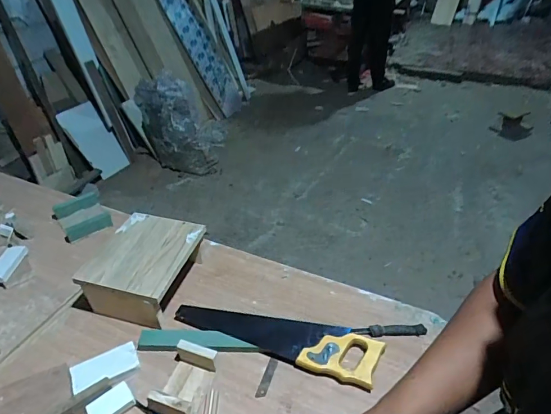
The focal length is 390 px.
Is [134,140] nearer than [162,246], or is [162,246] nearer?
[162,246]

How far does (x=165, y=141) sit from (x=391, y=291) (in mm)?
1637

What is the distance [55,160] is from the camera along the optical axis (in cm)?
218.6

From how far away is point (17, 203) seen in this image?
45.02 inches

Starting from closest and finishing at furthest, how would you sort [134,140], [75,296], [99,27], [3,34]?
[75,296] → [3,34] → [99,27] → [134,140]

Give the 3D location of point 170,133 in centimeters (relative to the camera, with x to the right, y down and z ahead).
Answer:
(-66.9, -46.8, 248.4)

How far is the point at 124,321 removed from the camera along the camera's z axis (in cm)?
81.2

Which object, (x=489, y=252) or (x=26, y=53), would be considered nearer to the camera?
(x=489, y=252)

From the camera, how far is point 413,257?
1.994m

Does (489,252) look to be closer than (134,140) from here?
Yes

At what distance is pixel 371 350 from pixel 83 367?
530mm

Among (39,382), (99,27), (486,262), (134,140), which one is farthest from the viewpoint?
(134,140)

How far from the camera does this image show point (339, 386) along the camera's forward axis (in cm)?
69.1

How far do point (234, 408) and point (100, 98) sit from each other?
2283 millimetres

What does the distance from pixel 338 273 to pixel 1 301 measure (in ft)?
4.649

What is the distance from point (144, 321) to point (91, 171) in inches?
78.41

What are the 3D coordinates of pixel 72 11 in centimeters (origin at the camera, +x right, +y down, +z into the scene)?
(-113.6, -109.5, 218.1)

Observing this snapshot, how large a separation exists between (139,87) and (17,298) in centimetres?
169.4

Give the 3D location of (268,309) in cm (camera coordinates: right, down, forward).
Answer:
(-1.5, 21.9, 83.0)

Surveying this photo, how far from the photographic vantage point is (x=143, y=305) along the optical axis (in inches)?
29.86

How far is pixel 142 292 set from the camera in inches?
28.97

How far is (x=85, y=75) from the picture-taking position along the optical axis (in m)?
2.329

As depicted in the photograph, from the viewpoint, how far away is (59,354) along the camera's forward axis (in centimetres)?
74.9
